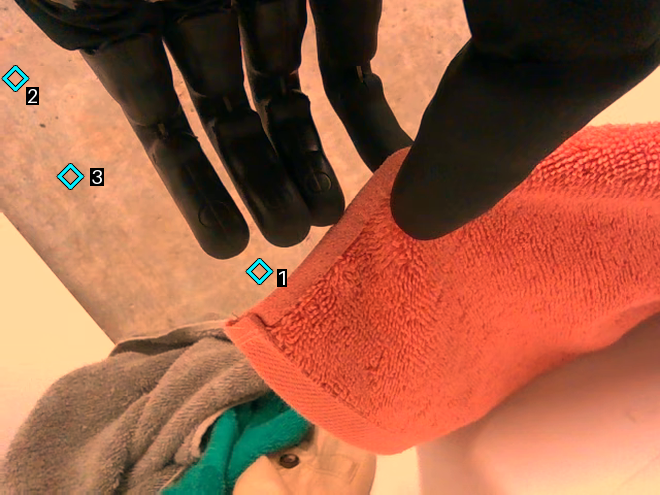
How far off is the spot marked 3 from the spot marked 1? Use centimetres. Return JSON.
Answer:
{"answer_cm": 32.6}
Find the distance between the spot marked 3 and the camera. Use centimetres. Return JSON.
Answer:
{"answer_cm": 62.1}
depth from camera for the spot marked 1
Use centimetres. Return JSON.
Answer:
{"answer_cm": 69.3}
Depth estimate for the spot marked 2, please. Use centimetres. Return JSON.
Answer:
{"answer_cm": 58.5}
